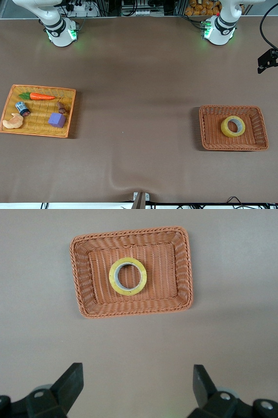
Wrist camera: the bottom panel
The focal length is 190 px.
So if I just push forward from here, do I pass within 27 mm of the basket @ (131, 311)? No.
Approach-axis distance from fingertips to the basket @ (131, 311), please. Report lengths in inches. 15.9 in.
